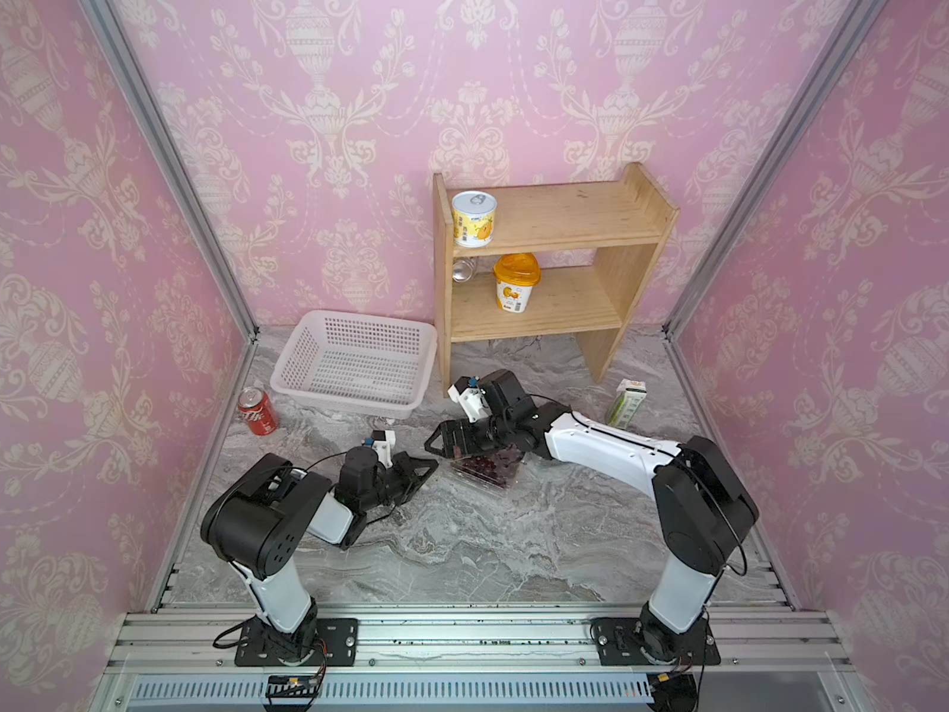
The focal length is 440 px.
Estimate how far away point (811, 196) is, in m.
0.81
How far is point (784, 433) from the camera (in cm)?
87.7
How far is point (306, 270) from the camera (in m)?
1.12
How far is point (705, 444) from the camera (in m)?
0.51
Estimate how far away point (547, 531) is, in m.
0.88
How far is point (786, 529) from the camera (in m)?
0.87
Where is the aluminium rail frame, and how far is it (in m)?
(540, 654), 0.745 m
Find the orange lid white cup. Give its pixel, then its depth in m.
(515, 275), 0.894 m
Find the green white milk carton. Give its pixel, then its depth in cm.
(630, 394), 92.6 cm
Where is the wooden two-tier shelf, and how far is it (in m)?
(532, 261), 0.910 m
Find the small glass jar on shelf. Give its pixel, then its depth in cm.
(463, 267), 96.4 cm
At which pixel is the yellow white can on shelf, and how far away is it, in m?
(474, 222), 0.724 m
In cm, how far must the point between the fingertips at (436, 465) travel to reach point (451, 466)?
5.0
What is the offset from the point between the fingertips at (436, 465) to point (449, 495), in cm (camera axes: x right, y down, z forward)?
2.7, 6.6, 1.7
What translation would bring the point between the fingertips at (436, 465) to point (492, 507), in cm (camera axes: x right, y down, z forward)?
11.6, 8.6, 0.0
